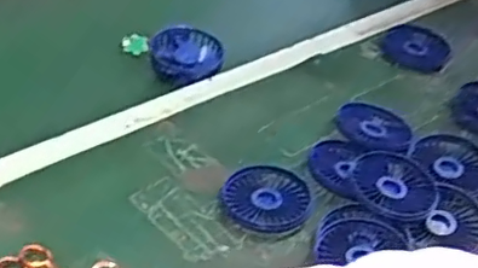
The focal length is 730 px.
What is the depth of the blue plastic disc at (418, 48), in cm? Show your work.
Edge pixels: (379, 39), (450, 56)
Actual size ≈ 9.7 cm
Size in pixels = √((450 − 379)² + (56 − 39)²) = 73 px
Depth = focal length × actual size / size in pixels = 730 × 9.7 / 73 = 97.0 cm
